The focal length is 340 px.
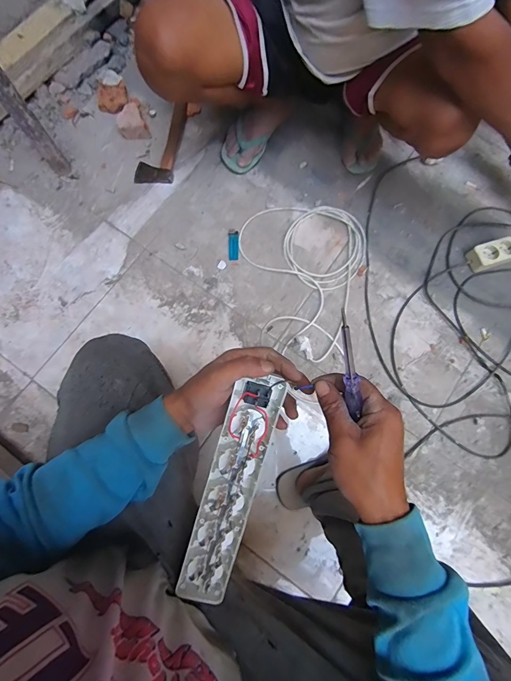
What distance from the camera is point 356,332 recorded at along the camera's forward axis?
0.809 m

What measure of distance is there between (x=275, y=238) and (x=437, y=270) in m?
0.411

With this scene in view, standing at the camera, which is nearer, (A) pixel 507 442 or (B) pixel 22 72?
(A) pixel 507 442

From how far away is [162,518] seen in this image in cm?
42.3

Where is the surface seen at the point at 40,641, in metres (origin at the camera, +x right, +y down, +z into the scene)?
(-0.147, 0.207, 0.234)

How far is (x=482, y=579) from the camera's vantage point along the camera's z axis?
0.701 m

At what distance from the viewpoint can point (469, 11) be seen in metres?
0.447

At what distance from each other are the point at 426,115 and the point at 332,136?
331mm

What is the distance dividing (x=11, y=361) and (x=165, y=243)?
1.467 feet

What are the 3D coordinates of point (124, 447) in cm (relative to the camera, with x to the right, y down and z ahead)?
(-14.0, 11.5, 36.5)

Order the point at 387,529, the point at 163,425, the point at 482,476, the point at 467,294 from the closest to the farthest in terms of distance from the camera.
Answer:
1. the point at 387,529
2. the point at 163,425
3. the point at 482,476
4. the point at 467,294

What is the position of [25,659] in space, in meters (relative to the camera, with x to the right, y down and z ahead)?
(-0.147, 0.203, 0.218)

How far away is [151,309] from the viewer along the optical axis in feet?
2.645

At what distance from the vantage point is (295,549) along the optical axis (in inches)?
27.98

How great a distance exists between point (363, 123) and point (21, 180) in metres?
0.877

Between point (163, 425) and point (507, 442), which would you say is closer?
point (163, 425)

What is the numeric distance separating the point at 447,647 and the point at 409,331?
0.668 metres

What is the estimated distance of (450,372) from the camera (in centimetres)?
79.7

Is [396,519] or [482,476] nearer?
[396,519]

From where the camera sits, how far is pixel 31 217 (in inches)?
33.23

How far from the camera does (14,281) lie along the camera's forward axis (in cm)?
81.2

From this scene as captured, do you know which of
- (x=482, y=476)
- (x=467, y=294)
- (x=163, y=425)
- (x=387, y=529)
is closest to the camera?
(x=387, y=529)

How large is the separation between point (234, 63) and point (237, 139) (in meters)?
0.269
